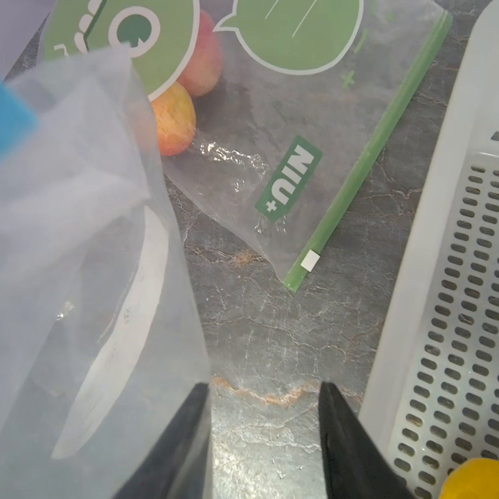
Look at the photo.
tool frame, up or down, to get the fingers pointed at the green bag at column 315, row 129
up
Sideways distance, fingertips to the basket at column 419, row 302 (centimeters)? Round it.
right by 7 centimeters
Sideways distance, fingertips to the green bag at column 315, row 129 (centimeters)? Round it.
right by 4 centimeters
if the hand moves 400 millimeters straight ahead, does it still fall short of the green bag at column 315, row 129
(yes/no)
no
